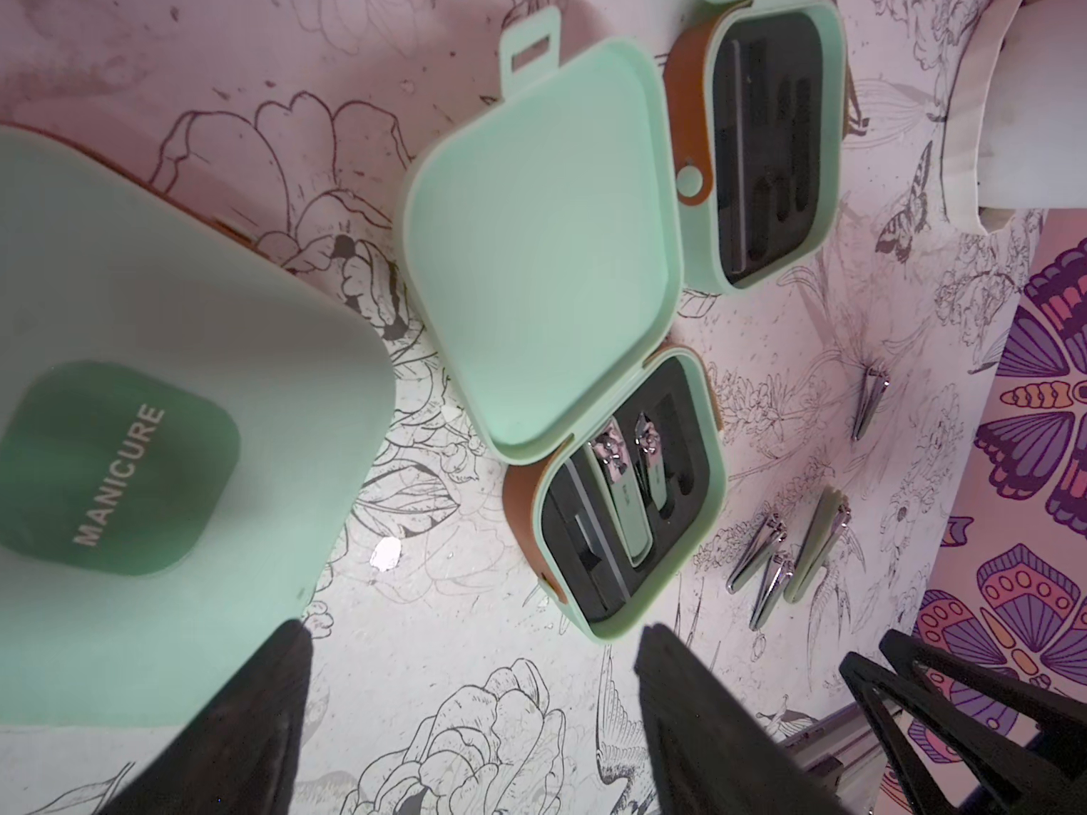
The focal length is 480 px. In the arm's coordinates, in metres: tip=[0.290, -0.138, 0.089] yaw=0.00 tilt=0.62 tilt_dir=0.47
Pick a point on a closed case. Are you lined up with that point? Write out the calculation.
Closed case: at (105, 470)
Where the gripper would land if lowered vertically: (351, 500)
Gap right in the image ≈ -0.059 m
Gap up in the image ≈ 0.031 m
Image right, in the arm's axes = (cos(yaw), sin(yaw)) = (cos(0.00), sin(0.00)) = (1.000, 0.000)
Image up, in the arm's axes = (-sin(yaw), cos(yaw)) = (0.000, 1.000)
Move = gap right × image right + gap up × image up = -0.059 × (1.000, 0.000) + 0.031 × (0.000, 1.000) = (-0.059, 0.031) m
New position = tip + move = (0.290, -0.138) + (-0.059, 0.031) = (0.231, -0.107) m
Distance to move = √((-0.059)² + 0.031²) = 0.067 m
Lined up (within 0.02 m)? 0.067 ≥ 0.02, so no
